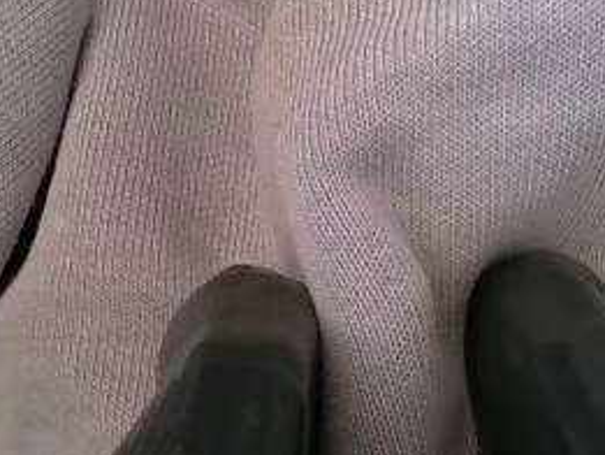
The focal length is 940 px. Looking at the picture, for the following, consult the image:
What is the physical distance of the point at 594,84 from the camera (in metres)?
0.088

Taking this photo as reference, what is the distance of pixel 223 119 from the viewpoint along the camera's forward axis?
0.355 feet

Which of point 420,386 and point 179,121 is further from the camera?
point 179,121

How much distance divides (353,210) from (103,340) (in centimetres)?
3.6

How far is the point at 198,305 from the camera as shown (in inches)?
3.00

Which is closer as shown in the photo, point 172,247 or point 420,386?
point 420,386

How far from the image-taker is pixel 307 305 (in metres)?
0.074

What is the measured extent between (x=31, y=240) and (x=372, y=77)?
4.4 centimetres

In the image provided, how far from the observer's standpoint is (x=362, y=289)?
0.083 metres

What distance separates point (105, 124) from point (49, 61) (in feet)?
0.037

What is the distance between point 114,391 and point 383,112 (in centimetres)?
4.3

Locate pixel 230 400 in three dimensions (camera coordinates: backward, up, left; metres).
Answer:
(-0.067, -0.012, 0.005)

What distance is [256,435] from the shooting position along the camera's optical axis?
6.4cm

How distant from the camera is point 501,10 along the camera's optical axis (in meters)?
0.086

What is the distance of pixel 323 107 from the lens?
0.089m

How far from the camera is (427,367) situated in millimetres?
84

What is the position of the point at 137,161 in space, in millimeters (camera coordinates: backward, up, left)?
(-110, 8, 19)

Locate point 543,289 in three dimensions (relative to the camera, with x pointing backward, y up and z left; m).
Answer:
(-0.073, -0.005, -0.019)
